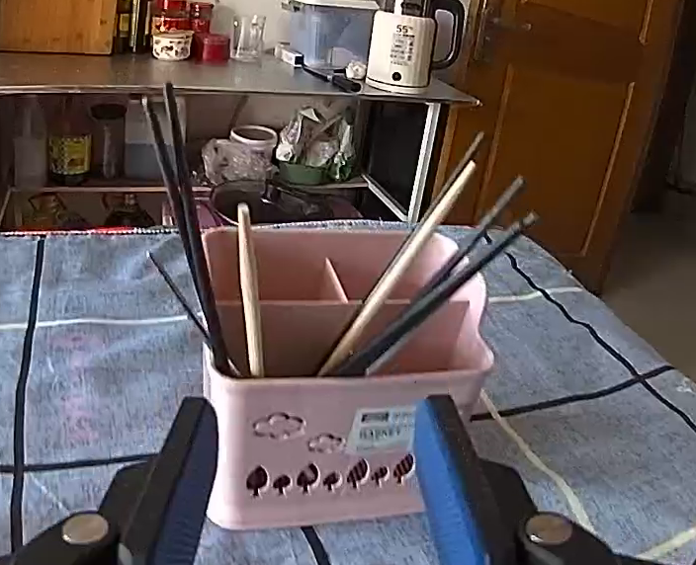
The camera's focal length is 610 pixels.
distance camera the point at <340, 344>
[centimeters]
Approximately 31.8 centimeters.
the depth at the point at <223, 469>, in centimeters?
Approximately 30.4 centimeters.
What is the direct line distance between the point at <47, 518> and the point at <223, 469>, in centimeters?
Approximately 10.6 centimeters.
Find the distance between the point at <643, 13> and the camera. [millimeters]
Approximately 1575 millimeters.
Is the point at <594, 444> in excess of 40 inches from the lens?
No.
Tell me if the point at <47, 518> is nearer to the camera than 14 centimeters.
No.
